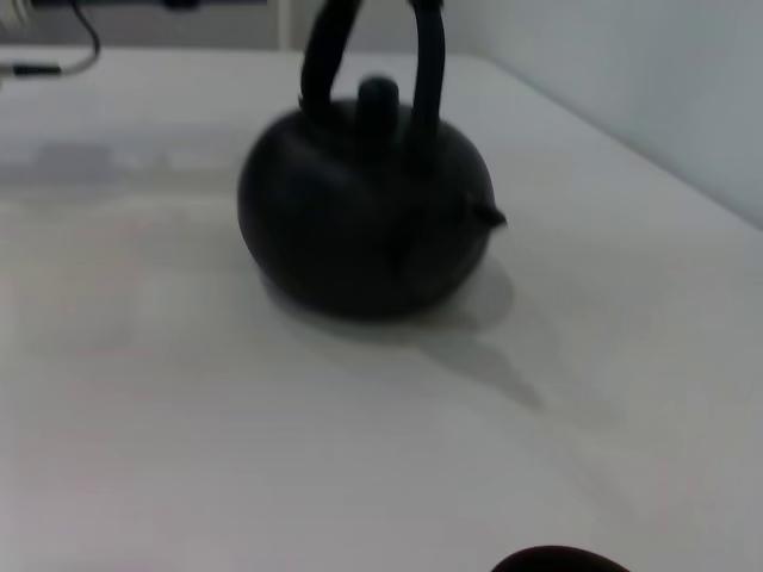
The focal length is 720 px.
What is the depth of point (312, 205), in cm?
32.5
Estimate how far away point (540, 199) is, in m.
0.510
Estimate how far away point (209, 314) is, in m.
0.356
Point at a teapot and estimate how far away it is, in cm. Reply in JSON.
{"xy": [363, 216], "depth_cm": 31.8}
